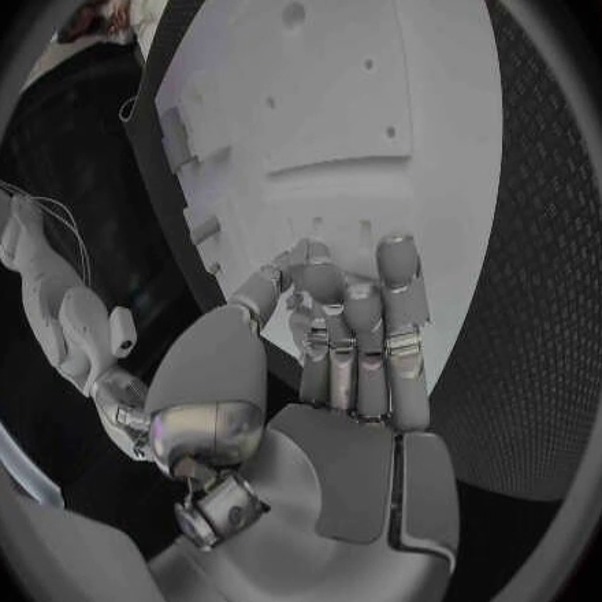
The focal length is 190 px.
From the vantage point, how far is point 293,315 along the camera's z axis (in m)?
0.213

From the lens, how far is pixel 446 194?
76mm

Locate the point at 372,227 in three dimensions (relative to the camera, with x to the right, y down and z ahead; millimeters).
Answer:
(45, -36, 107)

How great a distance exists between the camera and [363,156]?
0.087m

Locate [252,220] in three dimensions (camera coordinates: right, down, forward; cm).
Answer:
(-5.0, -6.7, 18.2)

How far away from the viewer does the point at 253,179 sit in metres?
0.153

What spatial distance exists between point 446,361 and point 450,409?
2.43 inches

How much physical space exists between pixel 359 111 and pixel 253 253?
16.5 cm

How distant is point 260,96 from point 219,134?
0.189ft

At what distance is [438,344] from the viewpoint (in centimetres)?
12.4

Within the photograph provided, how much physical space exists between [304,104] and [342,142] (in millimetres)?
32

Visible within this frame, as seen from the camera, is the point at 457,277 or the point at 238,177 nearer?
the point at 457,277

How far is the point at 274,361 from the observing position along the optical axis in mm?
390

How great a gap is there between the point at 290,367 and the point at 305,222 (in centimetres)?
26.1

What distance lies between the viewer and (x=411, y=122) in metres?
0.071

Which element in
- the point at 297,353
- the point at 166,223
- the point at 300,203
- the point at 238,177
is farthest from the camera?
the point at 166,223

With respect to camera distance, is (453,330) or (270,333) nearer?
(453,330)

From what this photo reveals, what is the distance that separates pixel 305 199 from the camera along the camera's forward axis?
0.410 feet

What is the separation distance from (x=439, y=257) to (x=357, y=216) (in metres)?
0.057

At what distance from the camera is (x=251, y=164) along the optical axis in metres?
0.146

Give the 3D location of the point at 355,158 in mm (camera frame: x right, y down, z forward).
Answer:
(33, -69, 96)

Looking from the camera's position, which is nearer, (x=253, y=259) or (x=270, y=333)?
(x=253, y=259)

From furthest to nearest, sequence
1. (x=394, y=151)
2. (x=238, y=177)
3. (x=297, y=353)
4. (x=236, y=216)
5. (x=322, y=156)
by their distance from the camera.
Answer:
(x=297, y=353), (x=236, y=216), (x=238, y=177), (x=322, y=156), (x=394, y=151)
